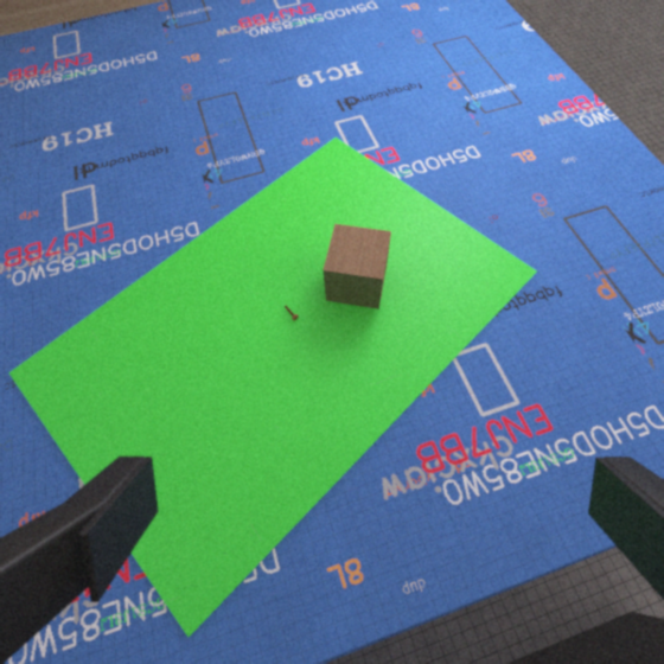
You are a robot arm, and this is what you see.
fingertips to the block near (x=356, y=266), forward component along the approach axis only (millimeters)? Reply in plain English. The remaining forward travel before the fingers are even with the block near (x=356, y=266) is 306 mm.
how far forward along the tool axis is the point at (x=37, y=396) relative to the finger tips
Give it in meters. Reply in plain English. The remaining forward travel before the fingers are even with the point at (x=37, y=396) is 0.285 m.
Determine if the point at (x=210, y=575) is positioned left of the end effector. Yep
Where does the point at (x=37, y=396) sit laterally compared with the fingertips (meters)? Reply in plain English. Taken left-right from the claw, the point at (x=37, y=396) is located 0.297 m left.
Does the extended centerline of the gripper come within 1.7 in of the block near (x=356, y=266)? Yep
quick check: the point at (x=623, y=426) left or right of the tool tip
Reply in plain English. Relative to my fingers, the point at (x=623, y=426) is on my right.
